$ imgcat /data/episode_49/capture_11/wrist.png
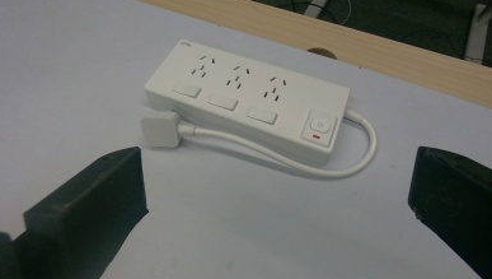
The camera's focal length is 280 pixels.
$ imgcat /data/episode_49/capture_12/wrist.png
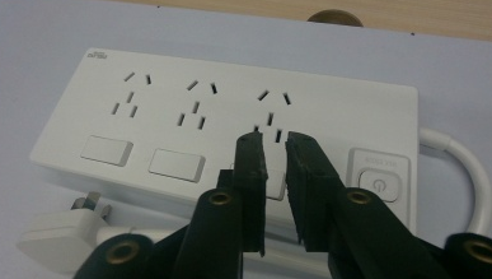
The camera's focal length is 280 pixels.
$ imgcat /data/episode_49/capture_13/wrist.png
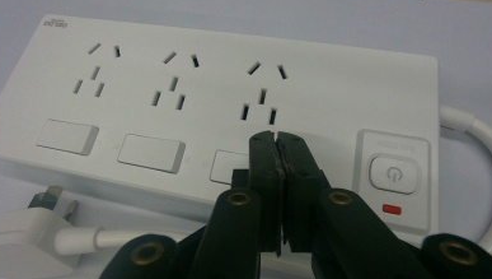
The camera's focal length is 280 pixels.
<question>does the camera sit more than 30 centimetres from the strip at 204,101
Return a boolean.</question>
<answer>False</answer>
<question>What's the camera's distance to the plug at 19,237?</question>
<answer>10.6 centimetres from the camera.</answer>
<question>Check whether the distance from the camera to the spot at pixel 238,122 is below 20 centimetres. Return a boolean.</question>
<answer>True</answer>
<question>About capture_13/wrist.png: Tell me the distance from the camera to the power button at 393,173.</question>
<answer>Estimated at 10.8 centimetres.</answer>
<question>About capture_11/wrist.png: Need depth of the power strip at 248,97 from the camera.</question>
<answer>Close to 29.4 centimetres.</answer>
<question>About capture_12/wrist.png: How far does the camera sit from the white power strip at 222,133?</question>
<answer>It's about 15.2 centimetres away.</answer>
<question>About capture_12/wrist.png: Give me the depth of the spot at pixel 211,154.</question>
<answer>14.8 centimetres from the camera.</answer>
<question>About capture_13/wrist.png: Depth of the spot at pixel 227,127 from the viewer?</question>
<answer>Around 12.4 centimetres.</answer>
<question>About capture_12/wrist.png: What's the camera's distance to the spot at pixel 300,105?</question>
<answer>That's 15.3 centimetres.</answer>
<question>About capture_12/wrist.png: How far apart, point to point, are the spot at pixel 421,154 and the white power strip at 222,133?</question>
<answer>11.4 centimetres or so.</answer>
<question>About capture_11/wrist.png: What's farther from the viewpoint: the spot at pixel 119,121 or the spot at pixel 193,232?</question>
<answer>The spot at pixel 119,121, it's more distant.</answer>
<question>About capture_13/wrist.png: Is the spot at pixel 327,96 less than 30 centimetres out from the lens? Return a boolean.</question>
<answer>True</answer>
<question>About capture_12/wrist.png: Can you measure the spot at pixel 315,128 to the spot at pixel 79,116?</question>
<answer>approx 14.1 centimetres</answer>
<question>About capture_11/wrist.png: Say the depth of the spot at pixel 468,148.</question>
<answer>28.2 centimetres or so.</answer>
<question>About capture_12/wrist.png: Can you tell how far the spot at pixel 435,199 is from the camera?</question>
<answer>14.7 centimetres, roughly.</answer>
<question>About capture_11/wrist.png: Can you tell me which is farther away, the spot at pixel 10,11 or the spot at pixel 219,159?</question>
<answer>That's the spot at pixel 10,11.</answer>
